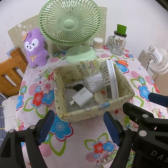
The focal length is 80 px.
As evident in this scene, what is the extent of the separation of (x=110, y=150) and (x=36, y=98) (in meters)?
0.336

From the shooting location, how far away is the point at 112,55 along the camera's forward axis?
0.430 m

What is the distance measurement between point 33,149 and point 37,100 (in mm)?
278

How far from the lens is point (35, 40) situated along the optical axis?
1.001 feet

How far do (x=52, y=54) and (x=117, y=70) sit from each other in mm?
415

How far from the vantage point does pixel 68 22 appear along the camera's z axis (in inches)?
7.20

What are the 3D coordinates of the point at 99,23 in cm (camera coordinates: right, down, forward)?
(5.6, -21.3, 21.6)

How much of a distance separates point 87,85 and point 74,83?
0.202 ft

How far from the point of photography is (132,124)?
210 millimetres

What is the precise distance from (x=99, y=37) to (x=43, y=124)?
504mm

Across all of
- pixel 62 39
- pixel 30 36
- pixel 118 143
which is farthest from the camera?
pixel 30 36

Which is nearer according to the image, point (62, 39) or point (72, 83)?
point (62, 39)

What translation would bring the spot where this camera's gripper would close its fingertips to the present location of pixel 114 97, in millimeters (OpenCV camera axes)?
(90, -11, 72)

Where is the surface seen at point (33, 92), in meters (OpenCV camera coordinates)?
(-0.224, 0.033, 0.300)

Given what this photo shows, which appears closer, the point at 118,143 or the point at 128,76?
the point at 118,143

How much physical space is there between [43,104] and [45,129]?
224mm

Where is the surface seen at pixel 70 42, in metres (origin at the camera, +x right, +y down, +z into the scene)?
(-0.048, -0.157, 0.265)

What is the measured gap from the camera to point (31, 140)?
0.155 feet

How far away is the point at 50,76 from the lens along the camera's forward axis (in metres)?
0.346

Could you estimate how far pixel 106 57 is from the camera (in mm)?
256

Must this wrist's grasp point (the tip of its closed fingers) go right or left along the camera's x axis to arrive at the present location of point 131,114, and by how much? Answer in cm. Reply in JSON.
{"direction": "right", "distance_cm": 6.8}

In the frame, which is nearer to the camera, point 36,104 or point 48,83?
point 36,104

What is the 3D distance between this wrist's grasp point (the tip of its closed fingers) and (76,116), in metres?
0.042

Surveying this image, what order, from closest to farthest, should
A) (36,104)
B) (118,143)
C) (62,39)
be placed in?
(118,143), (62,39), (36,104)

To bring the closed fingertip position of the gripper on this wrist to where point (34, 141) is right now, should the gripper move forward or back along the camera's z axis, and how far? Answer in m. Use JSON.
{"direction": "back", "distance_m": 0.079}

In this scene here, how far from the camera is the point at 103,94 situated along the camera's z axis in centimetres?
26.2

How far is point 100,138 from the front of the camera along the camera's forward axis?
0.196m
